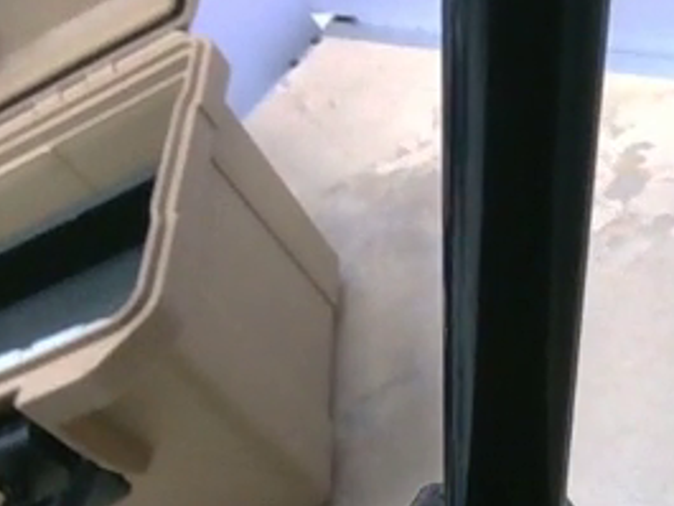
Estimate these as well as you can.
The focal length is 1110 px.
What's the depth of the surface at (509,75) in this frame (cm)? Use a full sentence.
The estimated depth of the surface at (509,75) from the camera is 7.5 centimetres.
So which is further, the surface at (245,102) or the surface at (591,44)? Use a full sentence.
In this photo, of the surface at (245,102) and the surface at (591,44), the more distant one is the surface at (245,102).
Please tell me the depth of the surface at (499,303) as seen from the camera. Report lengths in cm. Use a full sentence.
From where the picture was taken, the surface at (499,303) is about 8.2 centimetres away.
Please determine whether the surface at (492,306) is closer to the camera than the surface at (133,158).
yes
What depth does the camera see the surface at (410,316) at (cm)? Use a full sentence.
Judging by eye, the surface at (410,316) is 66.4 centimetres from the camera.
Distance, the surface at (591,44) to the surface at (133,158) (cm)? Use a full sentence.
As the crow flies, the surface at (591,44) to the surface at (133,158) is 62.0 centimetres.
How far is the surface at (499,303) from the surface at (245,102) (cm)? Use a full sentence.
The surface at (245,102) lies at a distance from the surface at (499,303) of about 93.3 centimetres.
